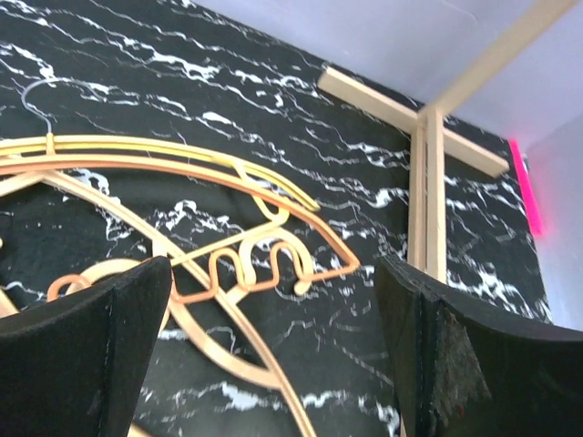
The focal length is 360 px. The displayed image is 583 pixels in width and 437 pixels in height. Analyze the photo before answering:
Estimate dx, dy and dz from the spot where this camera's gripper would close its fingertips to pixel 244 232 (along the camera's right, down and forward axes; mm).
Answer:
(-29, -8, 130)

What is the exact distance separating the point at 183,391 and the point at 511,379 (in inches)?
8.82

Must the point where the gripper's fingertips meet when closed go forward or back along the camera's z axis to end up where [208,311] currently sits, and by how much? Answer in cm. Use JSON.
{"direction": "forward", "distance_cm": 11.5}

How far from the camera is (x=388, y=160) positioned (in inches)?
16.19

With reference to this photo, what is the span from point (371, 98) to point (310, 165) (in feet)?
0.409

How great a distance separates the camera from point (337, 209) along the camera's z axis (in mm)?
352

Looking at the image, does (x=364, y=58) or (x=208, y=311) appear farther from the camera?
(x=364, y=58)

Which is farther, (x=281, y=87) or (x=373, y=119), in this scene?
(x=373, y=119)

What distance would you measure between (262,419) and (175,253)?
13.1 centimetres

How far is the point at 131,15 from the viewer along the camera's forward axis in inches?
13.83

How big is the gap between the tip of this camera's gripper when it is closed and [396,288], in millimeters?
52

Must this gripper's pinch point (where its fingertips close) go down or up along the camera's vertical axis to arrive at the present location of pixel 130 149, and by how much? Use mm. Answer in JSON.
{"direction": "up", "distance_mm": 74}

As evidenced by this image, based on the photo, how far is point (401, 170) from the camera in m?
0.412

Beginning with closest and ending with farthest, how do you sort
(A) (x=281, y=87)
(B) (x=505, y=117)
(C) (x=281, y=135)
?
1. (C) (x=281, y=135)
2. (A) (x=281, y=87)
3. (B) (x=505, y=117)

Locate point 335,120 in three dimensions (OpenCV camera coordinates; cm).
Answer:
(4.9, -11.4, 40.4)

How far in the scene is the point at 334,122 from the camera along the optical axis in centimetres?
40.2

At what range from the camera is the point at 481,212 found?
43.9 cm

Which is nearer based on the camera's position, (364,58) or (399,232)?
(399,232)

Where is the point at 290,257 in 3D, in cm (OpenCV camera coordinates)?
(-0.2, 3.0, 31.0)

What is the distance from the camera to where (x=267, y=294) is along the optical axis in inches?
11.34

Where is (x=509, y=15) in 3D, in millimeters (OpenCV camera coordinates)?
(238, -227, 388)

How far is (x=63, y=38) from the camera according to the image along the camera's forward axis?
0.311 meters

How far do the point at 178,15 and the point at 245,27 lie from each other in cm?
7.4

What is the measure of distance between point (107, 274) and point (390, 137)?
0.335 meters

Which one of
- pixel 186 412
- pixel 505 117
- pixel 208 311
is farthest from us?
pixel 505 117

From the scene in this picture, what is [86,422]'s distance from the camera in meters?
0.084

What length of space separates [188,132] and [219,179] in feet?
0.251
